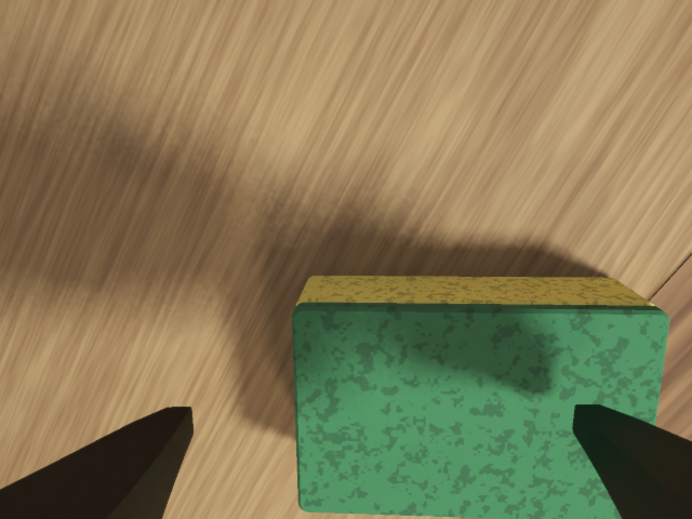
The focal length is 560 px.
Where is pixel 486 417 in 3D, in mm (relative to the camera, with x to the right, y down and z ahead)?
(41, 47, 164)

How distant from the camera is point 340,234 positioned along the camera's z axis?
19.1cm

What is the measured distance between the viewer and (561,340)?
157 millimetres

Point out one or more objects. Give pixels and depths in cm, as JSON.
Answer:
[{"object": "sponge", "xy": [465, 391], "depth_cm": 16.2}]

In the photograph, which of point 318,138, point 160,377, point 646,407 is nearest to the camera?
point 646,407

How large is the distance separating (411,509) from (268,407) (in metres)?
0.065

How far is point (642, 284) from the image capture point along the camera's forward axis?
18.9 centimetres

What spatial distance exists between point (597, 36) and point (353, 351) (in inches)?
4.80

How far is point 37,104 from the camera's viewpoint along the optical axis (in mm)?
186

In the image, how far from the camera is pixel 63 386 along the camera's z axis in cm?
21.2

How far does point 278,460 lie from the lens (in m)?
0.214

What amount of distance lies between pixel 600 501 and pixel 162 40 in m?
0.198

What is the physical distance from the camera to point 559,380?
6.29 inches

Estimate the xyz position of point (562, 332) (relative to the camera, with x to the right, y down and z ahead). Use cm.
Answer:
(6.1, 2.0, 15.6)

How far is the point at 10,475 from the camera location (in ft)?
0.731

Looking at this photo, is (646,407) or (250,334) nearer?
(646,407)

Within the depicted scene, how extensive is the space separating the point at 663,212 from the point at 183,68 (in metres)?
0.164

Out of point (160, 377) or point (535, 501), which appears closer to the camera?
point (535, 501)
